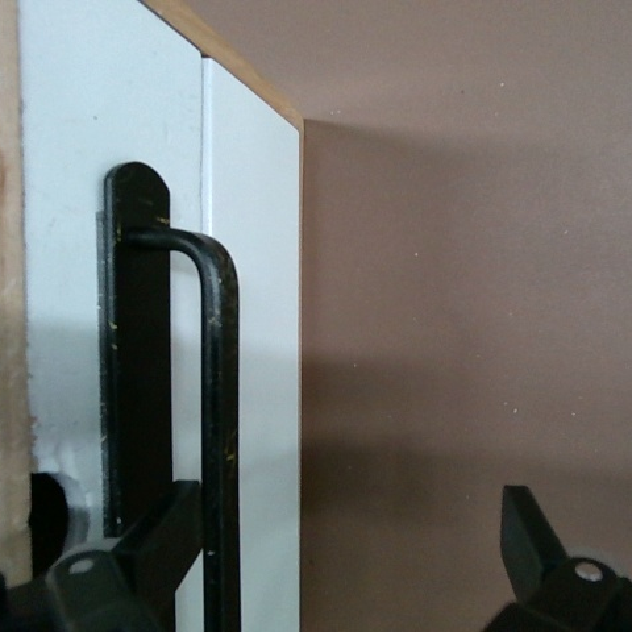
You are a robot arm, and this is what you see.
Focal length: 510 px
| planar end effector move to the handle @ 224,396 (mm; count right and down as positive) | [-41, -38] |
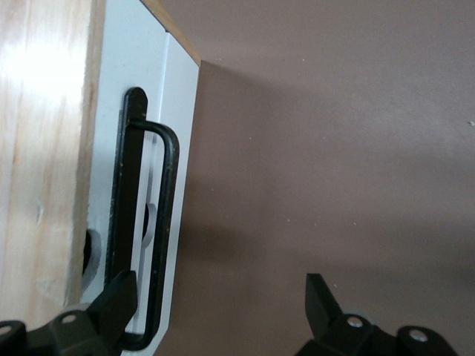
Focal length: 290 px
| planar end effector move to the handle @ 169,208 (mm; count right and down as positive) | [-39, -39] |
